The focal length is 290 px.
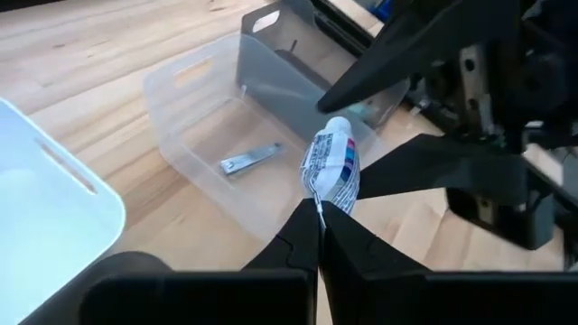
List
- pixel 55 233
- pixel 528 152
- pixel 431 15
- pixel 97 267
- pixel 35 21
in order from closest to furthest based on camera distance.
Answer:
pixel 431 15, pixel 97 267, pixel 55 233, pixel 35 21, pixel 528 152

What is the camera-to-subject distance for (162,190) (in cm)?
27.2

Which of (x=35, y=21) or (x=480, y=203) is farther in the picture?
(x=35, y=21)

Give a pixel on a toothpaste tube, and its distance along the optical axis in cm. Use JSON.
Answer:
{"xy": [333, 171], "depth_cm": 11.8}

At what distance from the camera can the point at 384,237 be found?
0.336m

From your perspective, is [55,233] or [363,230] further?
[55,233]

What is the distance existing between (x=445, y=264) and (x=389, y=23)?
0.311m

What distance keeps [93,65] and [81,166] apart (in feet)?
0.632

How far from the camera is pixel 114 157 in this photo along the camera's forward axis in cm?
27.1

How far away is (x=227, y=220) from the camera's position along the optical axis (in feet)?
0.917

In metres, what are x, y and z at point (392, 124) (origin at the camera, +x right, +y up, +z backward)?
(0.157, 0.064, -0.455)

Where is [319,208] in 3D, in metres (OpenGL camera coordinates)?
(0.009, -0.014, -0.096)

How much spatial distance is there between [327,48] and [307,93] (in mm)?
173

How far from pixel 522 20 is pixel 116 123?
320 mm

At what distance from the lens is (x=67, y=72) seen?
0.298 m

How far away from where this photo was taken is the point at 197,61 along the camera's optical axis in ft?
0.916

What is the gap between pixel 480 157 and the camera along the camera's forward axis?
13.3 centimetres

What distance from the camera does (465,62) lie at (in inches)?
5.56
